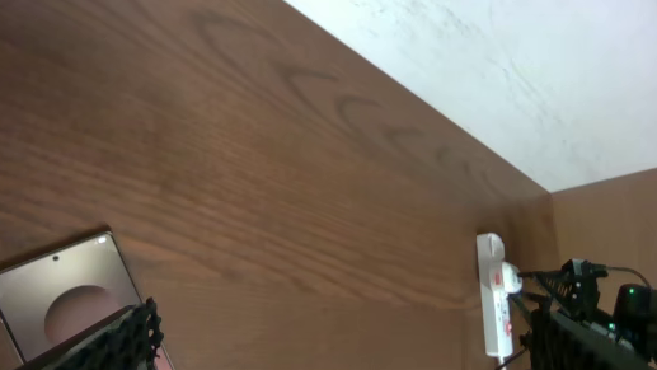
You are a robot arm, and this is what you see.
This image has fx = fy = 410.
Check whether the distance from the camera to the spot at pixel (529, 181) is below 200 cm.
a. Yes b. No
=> a
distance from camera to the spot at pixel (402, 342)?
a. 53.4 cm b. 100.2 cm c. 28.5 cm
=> a
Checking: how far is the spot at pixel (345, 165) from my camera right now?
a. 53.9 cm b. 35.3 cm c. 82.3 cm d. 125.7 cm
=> a
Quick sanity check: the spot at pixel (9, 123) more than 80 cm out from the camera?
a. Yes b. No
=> b
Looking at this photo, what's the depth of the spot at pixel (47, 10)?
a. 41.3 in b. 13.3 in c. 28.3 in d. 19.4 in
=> b
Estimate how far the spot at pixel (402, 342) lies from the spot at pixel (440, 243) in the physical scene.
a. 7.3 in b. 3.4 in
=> a
